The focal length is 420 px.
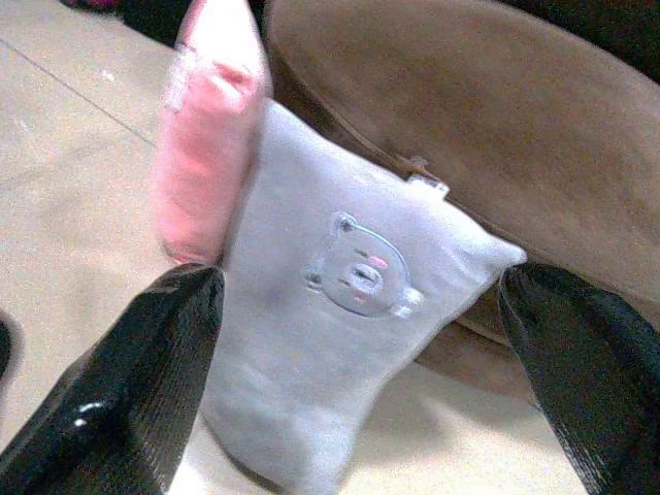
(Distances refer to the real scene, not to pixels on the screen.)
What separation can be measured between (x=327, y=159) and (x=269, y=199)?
0.067 meters

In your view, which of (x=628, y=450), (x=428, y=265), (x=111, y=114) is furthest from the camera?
(x=111, y=114)

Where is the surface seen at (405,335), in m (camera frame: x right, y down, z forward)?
(0.065, 0.080, 0.347)

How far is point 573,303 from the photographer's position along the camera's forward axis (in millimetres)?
77

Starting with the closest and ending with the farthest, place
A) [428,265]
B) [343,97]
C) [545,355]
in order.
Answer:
[545,355], [428,265], [343,97]

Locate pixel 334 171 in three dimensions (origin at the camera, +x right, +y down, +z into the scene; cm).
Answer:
(0.6, -5.9, 35.8)

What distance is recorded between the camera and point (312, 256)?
13.87 inches

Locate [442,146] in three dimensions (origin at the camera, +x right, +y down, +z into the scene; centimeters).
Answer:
(10.6, -8.6, 38.3)

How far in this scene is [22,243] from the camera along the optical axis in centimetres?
69.8

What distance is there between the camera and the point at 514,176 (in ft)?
1.203

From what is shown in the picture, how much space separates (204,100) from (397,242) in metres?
0.297

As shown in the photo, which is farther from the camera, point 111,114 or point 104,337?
point 111,114

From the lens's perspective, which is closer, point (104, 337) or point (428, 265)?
point (104, 337)

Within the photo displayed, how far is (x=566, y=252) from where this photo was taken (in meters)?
0.354

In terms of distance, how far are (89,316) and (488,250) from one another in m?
0.580

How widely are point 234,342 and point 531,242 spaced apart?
29.2 centimetres

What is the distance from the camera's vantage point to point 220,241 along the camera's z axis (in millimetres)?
657

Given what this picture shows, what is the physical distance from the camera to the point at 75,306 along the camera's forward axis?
630mm

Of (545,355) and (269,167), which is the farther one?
(269,167)

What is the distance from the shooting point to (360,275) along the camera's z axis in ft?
1.098

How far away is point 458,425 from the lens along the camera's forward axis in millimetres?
611

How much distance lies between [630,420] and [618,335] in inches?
0.50

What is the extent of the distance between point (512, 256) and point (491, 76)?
0.741 ft
